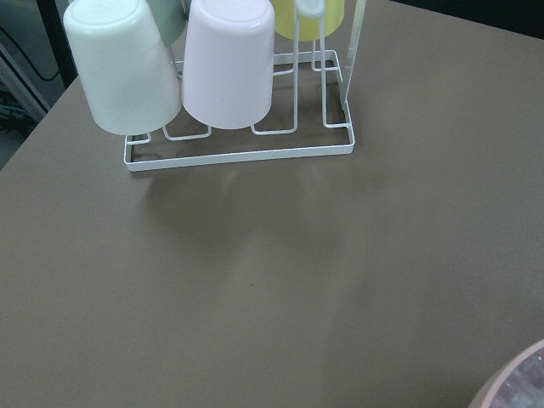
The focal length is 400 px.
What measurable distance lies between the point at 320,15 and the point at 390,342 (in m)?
0.252

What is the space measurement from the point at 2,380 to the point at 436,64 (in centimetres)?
52.1

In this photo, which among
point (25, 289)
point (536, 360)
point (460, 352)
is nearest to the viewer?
point (536, 360)

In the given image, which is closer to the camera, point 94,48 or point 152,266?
point 94,48

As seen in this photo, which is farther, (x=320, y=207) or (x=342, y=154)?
(x=342, y=154)

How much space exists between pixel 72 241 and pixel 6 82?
2.894ft

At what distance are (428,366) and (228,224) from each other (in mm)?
205

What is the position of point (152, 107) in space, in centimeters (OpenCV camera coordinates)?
(-9.2, -7.6, 30.4)

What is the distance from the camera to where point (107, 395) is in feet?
1.002

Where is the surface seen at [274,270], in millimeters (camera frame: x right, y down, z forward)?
(1, 57, 347)

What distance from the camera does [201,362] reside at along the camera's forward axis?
31.5 cm

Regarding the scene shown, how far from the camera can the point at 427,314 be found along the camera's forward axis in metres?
0.328

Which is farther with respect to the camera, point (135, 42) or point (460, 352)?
point (460, 352)

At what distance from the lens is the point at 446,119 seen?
417mm

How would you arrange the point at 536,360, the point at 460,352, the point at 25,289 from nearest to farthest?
the point at 536,360, the point at 460,352, the point at 25,289

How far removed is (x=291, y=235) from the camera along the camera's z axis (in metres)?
0.362

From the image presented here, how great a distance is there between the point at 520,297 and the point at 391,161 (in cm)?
16.4

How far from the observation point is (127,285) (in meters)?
0.344

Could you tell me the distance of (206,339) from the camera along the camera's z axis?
1.059ft

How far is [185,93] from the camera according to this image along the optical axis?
1.010 feet

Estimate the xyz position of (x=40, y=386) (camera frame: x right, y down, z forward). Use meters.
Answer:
(-0.182, 0.142, 0.309)

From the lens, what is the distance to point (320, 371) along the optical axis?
310 millimetres

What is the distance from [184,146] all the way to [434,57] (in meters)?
0.304
